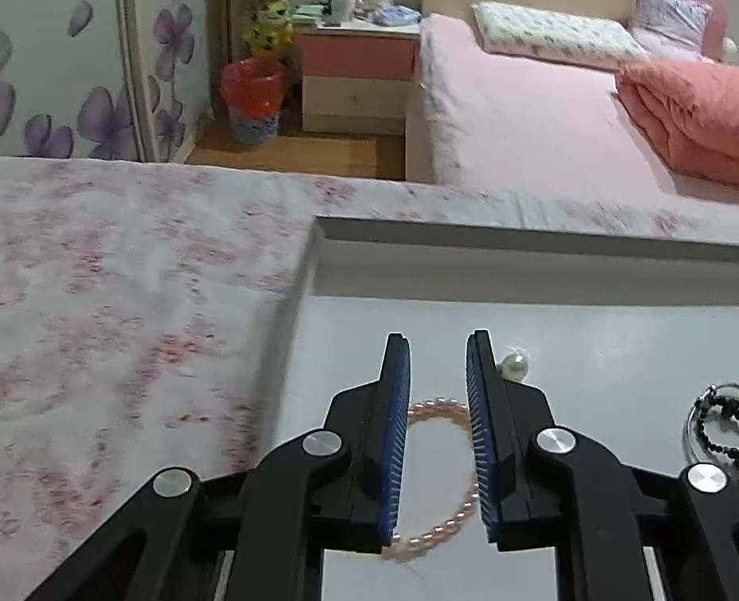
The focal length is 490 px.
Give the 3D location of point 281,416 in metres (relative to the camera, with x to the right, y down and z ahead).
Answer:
(-0.037, 0.049, 0.201)

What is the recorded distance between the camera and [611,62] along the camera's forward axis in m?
1.48

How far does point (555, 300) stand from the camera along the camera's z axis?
26.8 centimetres

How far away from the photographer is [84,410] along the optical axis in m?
0.21

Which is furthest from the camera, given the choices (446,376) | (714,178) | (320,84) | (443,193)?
(320,84)

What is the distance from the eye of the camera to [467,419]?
0.21 m

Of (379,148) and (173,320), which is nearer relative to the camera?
(173,320)

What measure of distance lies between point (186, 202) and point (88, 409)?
17.2 cm

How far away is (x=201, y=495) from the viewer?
0.235ft

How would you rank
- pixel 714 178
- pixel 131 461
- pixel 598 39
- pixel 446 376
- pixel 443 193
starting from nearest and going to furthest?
pixel 131 461 → pixel 446 376 → pixel 443 193 → pixel 714 178 → pixel 598 39

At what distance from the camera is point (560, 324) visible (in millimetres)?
257

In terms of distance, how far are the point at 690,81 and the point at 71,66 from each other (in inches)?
63.11

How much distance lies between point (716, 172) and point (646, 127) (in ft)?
0.86

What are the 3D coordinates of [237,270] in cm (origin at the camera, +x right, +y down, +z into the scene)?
(-7.8, -1.6, 28.2)

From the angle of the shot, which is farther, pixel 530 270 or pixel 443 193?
pixel 443 193

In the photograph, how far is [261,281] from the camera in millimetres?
276

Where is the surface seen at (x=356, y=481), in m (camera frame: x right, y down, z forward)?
(-0.003, 0.030, 0.077)

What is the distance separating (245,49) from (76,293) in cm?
202.7

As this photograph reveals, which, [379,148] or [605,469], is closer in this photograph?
[605,469]

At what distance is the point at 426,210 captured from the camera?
0.33 metres

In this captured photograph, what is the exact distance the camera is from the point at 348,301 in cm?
26.4

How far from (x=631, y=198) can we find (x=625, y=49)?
94.9cm

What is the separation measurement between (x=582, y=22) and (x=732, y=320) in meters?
1.88
